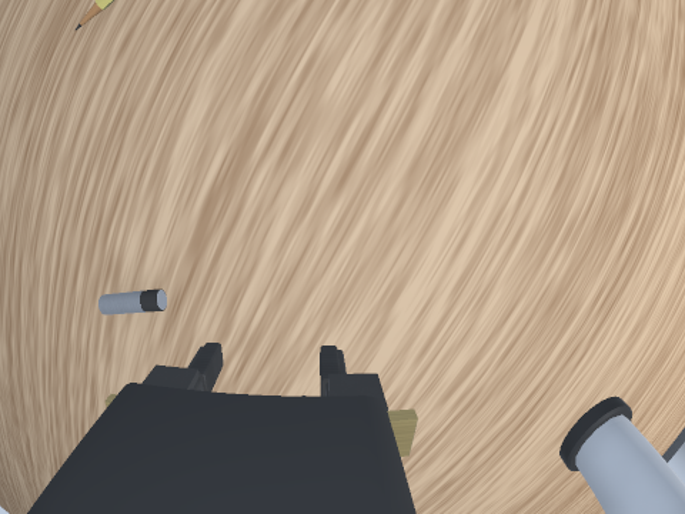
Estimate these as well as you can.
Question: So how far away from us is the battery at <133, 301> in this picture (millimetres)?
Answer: 183 mm

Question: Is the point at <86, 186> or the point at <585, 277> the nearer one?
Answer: the point at <86, 186>

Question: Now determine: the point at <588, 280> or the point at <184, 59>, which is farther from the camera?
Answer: the point at <588, 280>

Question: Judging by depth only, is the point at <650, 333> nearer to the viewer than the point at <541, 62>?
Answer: no

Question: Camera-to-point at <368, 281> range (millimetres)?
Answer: 200 mm

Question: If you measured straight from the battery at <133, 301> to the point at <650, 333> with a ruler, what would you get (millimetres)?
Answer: 441 mm

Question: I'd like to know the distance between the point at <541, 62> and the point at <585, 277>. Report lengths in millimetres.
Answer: 154 mm

